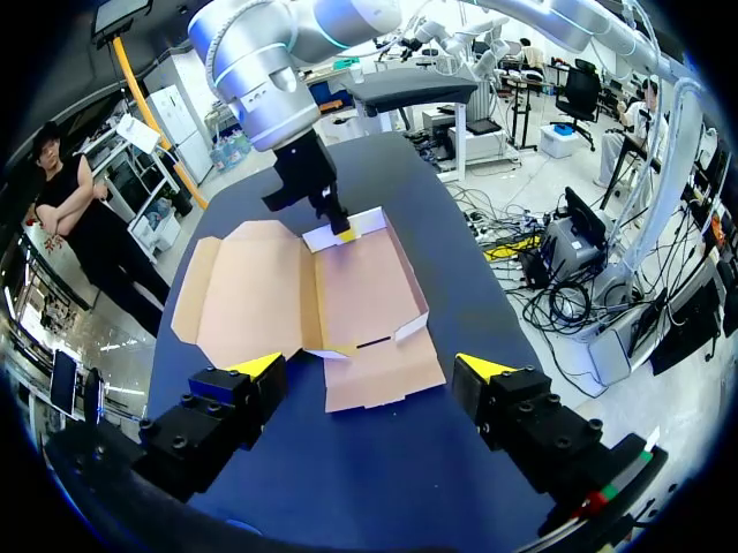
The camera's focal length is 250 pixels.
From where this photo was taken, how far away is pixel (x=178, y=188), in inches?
100.3 inches or so.

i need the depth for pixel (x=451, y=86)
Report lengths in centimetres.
Roughly 103.0 centimetres from the viewpoint.

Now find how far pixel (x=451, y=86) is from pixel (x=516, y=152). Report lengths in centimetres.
Close to 101.1 centimetres.

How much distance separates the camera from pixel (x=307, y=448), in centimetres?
Approximately 22.5 centimetres.

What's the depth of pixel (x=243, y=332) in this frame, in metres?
0.250 metres or so.

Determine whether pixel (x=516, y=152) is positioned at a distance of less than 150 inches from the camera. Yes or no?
Yes.

